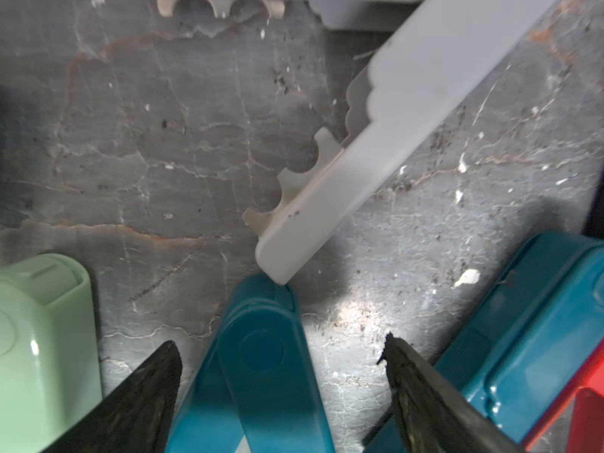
In the wrist camera image, the vertical offset of the straight teal pliers at 549,314 from the gripper's pointing line is 0.4 inches up.
Lining the jaws up with the grey toothed pliers at 373,157 requires a translation of 1.2 inches right and 2.6 inches up.
The forward distance from the fingertips along the tool axis to the grey toothed pliers at 373,157 is 0.8 inches.
The displacement from the fingertips to the mint pliers at 13,345 in the end-effector frame is 3.4 inches left, 0.7 inches up and 0.3 inches back.
Lining my fingers up with the straight teal pliers at 549,314 takes a sideways move of 4.1 inches right.
To be level with the straight teal pliers at 549,314, the gripper must still advance 0.4 inches.
